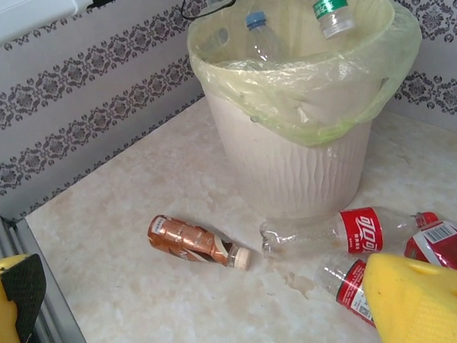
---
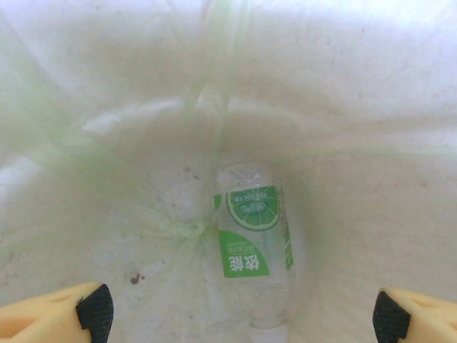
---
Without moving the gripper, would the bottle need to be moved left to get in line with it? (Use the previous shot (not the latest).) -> no
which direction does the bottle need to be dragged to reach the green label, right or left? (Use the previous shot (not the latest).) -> right
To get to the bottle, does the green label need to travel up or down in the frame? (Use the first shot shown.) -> down
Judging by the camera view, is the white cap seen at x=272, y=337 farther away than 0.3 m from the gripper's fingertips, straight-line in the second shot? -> no
